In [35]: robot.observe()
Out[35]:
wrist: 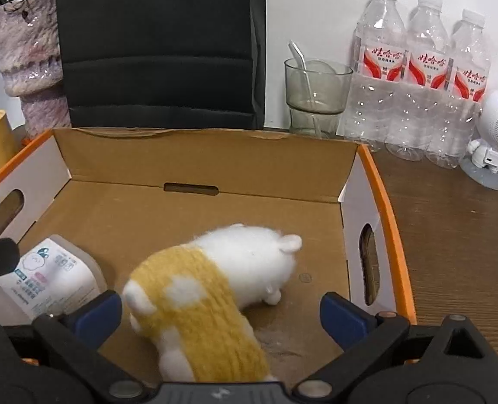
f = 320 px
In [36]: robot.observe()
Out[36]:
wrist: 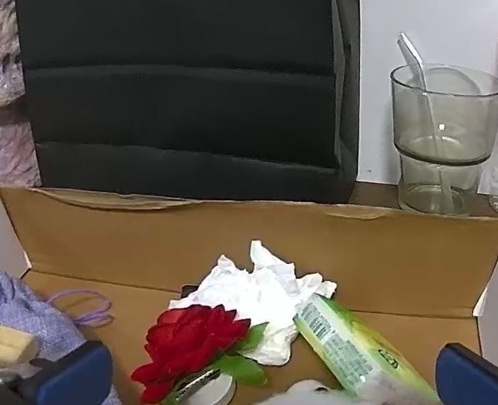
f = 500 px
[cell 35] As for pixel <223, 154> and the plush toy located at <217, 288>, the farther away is pixel <223, 154>.
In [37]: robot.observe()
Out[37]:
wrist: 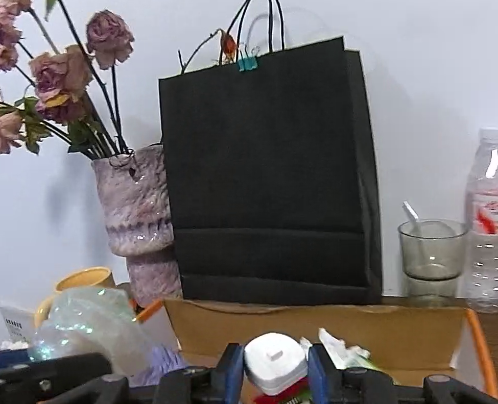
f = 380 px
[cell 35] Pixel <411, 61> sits 32.9 cm from the camera.
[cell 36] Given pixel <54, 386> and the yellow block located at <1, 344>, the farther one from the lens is the yellow block located at <1, 344>.
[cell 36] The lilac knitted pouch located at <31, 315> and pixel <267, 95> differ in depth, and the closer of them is the lilac knitted pouch located at <31, 315>.
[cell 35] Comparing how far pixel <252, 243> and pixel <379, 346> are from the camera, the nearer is pixel <379, 346>.
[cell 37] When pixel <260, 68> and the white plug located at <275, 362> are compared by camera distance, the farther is pixel <260, 68>.
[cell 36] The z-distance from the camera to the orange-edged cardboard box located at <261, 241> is 28.0 cm.
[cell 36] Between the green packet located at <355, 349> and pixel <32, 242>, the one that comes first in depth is the green packet located at <355, 349>.
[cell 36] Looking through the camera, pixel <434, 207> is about 36.2 cm away.
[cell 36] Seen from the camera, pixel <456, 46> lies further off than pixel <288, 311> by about 11.3 cm.
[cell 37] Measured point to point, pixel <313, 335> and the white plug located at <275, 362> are 23.3 cm apart.
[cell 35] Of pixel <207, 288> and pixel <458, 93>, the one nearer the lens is pixel <207, 288>.
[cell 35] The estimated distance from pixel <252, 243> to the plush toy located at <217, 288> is 4.3 cm.
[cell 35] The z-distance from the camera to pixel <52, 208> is 30.4 cm.
